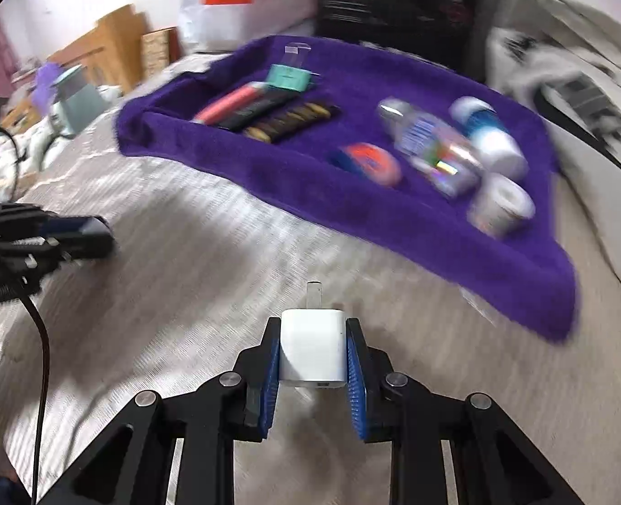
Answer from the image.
The spot at x=182, y=32 is how far from the camera?
=> 33.2 cm
Which has the larger depth value, the spot at x=530, y=290 or the spot at x=250, y=247?
=> The spot at x=250, y=247
How far into the scene is the spot at x=231, y=112, counting from the camera?
=> 22.7 cm
How far away from the viewer does the white charger plug at pixel x=313, y=347 sit?
=> 9.8 cm
What is the distance between the camera and the spot at x=128, y=122?
=> 19.3 cm
